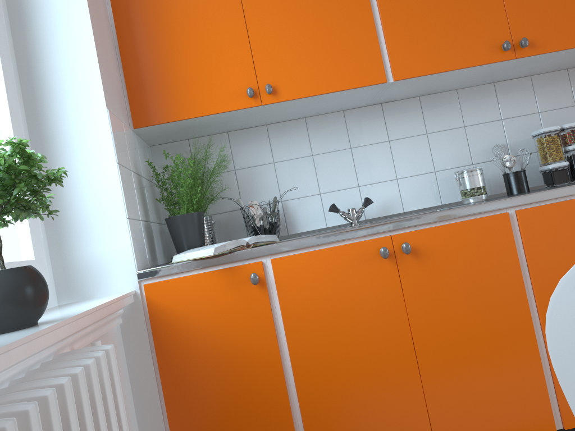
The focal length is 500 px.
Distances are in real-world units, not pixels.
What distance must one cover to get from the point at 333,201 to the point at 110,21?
1229mm

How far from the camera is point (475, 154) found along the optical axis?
2383 mm

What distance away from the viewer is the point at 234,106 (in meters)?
1.99

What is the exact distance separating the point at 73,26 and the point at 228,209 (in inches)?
39.7

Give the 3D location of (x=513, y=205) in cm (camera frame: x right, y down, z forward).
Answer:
(82, -2, 169)

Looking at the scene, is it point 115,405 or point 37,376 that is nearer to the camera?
point 37,376

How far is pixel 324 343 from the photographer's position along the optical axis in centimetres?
164

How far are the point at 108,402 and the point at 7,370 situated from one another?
22cm

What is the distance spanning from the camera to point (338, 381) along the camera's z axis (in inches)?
64.3

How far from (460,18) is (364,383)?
1.49 meters

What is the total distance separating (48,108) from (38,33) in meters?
0.25

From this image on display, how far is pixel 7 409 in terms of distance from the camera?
691 mm

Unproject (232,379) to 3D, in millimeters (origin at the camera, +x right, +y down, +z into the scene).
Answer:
(-131, 553, 1622)

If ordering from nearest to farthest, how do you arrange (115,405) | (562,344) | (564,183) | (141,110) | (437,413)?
(562,344) < (115,405) < (437,413) < (141,110) < (564,183)

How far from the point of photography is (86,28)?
1.67 metres

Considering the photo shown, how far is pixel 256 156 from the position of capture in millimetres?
2344

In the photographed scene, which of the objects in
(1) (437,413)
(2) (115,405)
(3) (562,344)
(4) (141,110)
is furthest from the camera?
(4) (141,110)

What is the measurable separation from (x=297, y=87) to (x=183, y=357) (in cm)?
112

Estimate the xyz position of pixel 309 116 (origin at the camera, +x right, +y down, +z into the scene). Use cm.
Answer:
(18, -44, 236)

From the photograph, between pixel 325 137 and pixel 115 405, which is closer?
pixel 115 405

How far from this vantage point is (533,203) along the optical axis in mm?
1706

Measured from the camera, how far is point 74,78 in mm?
1661

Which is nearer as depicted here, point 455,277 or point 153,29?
point 455,277
